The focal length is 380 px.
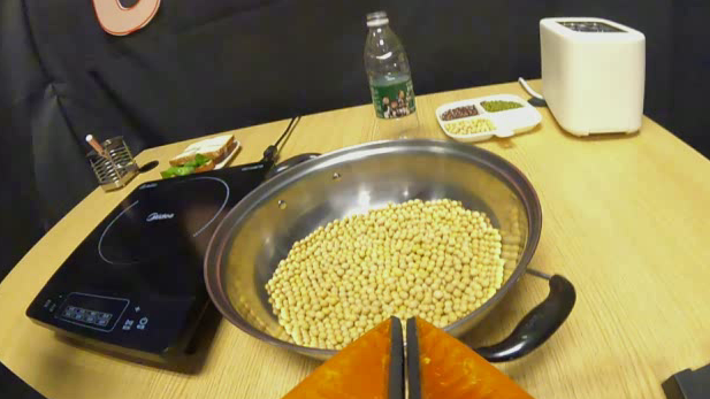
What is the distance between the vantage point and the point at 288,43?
28.01 inches

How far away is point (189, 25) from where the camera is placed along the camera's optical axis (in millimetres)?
686

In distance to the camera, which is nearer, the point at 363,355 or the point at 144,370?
the point at 363,355

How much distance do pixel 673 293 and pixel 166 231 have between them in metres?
0.465

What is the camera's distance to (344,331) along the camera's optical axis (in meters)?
0.241

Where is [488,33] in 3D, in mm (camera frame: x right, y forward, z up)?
(277, 668, 395)

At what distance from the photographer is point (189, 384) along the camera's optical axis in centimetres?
22.8

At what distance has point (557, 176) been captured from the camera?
358 millimetres

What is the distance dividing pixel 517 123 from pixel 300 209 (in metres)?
0.325

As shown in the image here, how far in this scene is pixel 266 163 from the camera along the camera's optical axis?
1.479ft

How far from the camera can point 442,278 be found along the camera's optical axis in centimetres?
26.2

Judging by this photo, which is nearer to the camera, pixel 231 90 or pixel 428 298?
pixel 428 298

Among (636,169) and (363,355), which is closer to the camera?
(363,355)

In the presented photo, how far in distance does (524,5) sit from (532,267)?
2.189 feet

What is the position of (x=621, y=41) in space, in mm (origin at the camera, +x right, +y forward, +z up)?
(307, 307, 202)

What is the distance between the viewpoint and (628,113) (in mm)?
356

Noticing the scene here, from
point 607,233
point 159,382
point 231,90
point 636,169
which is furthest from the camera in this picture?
point 231,90

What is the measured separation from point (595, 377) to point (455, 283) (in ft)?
0.419

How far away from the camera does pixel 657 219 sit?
0.831ft

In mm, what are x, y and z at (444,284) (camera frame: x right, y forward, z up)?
(64, 257, -71)

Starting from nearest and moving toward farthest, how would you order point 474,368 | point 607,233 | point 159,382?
point 474,368 < point 159,382 < point 607,233

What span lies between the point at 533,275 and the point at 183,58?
842 millimetres

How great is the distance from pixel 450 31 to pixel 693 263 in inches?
26.47
